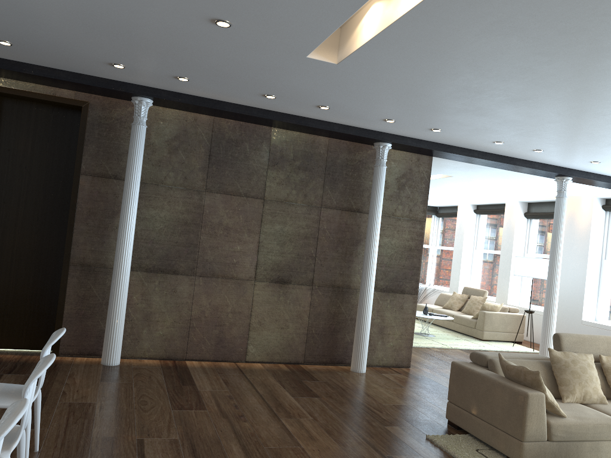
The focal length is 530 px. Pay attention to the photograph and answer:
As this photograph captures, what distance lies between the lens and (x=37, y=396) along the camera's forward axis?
11.1 ft

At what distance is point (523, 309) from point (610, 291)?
1.92 m

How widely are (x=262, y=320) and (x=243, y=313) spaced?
0.86 ft

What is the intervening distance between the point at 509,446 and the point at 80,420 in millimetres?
3310

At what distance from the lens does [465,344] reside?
31.5 ft

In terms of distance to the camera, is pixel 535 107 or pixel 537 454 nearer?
pixel 537 454

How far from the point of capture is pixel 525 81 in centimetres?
418

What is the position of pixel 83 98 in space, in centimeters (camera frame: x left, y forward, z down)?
(244, 581, -143)

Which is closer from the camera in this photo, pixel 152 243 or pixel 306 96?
pixel 306 96

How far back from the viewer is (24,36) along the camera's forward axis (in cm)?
446

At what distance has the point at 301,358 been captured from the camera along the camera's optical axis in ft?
21.9

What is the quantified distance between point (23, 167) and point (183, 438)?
3681 mm

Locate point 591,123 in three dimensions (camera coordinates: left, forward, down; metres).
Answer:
(-2.77, 5.13, -1.03)

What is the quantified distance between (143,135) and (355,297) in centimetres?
329

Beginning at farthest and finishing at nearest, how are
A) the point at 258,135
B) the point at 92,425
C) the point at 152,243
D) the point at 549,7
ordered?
the point at 258,135 → the point at 152,243 → the point at 92,425 → the point at 549,7

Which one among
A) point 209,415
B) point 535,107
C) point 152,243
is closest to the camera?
point 209,415

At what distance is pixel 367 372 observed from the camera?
21.9 ft

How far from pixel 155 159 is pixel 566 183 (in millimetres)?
5709

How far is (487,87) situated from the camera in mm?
4441

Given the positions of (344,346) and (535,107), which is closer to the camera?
(535,107)

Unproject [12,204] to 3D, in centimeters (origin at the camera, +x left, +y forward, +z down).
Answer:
(322, 581, -27)

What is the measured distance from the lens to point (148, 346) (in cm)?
607

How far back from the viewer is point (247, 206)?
6421mm
